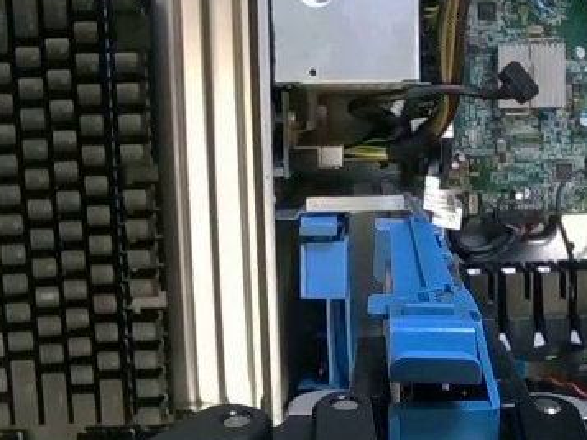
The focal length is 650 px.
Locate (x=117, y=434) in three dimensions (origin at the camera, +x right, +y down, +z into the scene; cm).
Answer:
(-11.5, 14.2, 45.9)

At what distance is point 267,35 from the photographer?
0.271 meters

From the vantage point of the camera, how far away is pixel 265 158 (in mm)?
276

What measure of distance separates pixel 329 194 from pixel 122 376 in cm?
21.1

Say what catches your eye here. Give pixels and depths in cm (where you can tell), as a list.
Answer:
- disk (431,302)
- keyboard (53,237): 44.0 cm

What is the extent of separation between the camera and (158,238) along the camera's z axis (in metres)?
0.448

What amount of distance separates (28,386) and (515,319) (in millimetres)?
320

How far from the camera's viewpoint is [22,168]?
44.1 cm

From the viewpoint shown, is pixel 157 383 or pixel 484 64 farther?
pixel 157 383

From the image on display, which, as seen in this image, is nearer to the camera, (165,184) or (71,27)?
(71,27)

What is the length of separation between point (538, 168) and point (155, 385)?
0.292 metres

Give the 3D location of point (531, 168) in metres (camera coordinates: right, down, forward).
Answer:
(0.160, -0.035, 0.418)

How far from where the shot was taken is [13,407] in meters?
0.465

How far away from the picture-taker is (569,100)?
0.408 metres

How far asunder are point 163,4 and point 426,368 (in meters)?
0.381

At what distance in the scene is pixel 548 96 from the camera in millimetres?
399

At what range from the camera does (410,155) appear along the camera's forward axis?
0.358 metres

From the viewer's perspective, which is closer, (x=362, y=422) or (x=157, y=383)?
(x=362, y=422)
